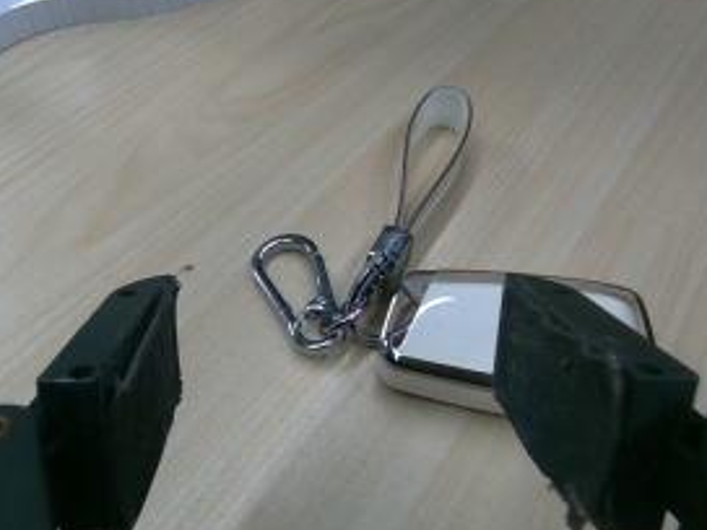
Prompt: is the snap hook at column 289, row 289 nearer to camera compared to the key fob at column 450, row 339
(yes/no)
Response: No

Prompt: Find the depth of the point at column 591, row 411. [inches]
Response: Around 3.0 inches.

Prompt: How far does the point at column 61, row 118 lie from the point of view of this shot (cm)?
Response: 22.9 centimeters.

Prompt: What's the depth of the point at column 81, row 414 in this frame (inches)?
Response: The point at column 81, row 414 sits about 2.5 inches away.

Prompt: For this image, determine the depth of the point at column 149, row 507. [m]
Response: Maybe 0.130 meters.

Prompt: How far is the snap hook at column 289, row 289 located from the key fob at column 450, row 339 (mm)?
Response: Roughly 52 millimeters in a straight line.

